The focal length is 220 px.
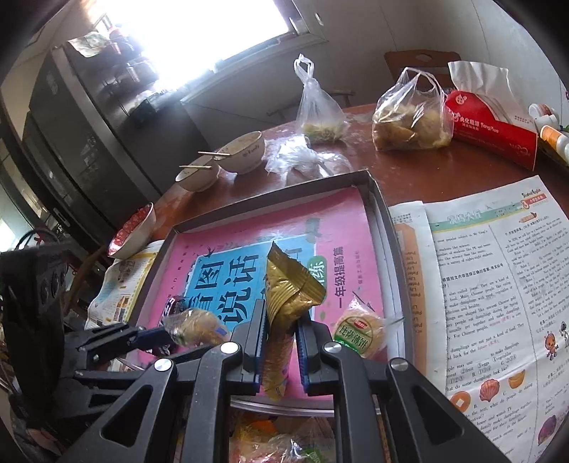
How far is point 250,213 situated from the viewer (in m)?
0.290

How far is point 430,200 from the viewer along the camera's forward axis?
0.206 m

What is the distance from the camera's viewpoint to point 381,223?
19.0cm

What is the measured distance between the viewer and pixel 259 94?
100.2cm

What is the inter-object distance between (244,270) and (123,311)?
27.0cm

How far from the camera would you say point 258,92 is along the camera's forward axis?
99.0cm

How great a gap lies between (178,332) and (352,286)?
0.146 meters

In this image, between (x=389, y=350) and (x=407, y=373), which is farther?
(x=389, y=350)

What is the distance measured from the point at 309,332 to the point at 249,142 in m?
0.472

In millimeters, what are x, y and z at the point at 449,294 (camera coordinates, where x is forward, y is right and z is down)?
(140, 139, 37)

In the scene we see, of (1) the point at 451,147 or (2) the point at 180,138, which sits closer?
(1) the point at 451,147

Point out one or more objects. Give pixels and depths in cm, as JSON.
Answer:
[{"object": "pastry", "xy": [194, 326], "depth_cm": 15.4}, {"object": "long yellow-gold foil snack packet", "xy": [285, 303], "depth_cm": 9.9}, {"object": "brown worktop", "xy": [409, 167], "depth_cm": 25.5}, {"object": "round green-labelled biscuit pack", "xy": [359, 333], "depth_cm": 12.3}]

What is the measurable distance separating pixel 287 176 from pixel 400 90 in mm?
252

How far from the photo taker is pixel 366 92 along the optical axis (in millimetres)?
878

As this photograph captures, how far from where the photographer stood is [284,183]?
0.352 m

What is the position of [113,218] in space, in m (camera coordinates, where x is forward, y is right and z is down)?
(0.959, -0.952, -0.176)

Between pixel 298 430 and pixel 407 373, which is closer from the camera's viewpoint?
pixel 407 373

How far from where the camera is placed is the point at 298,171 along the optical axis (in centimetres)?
35.5
